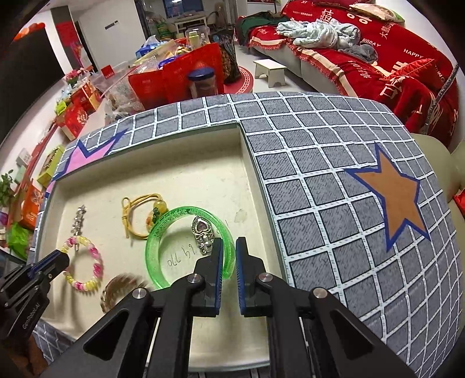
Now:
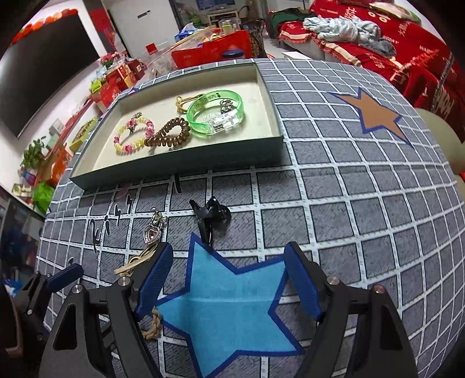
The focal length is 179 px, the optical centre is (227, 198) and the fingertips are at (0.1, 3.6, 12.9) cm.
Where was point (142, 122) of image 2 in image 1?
[84, 245]
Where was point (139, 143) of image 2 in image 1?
[90, 285]
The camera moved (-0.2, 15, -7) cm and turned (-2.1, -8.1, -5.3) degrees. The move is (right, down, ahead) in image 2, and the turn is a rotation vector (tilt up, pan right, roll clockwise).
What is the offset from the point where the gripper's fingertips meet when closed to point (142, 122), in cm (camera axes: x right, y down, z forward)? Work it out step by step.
Match in image 1: (84, 245)
Lens distortion: too large to triangulate
Depth by eye ≈ 23.8 cm
Right of the camera ≈ -13.3 cm
Down from the camera ≈ -11.9 cm
Offset = (right, down, depth) − fingertips = (-13.3, -11.9, 23.8) − (0.1, 3.6, 12.9) = (-13.4, -15.5, 10.9) cm
Between the fingers? no
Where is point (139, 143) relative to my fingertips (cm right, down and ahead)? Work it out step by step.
Match in image 1: (90, 285)
Lens distortion: too large to triangulate
Depth by eye ≈ 22.1 cm
Right of the camera ≈ -12.4 cm
Down from the camera ≈ -7.8 cm
Offset = (right, down, depth) − fingertips = (-12.4, -7.8, 22.1) − (0.1, 3.6, 12.9) = (-12.5, -11.4, 9.2) cm
Between the fingers? no
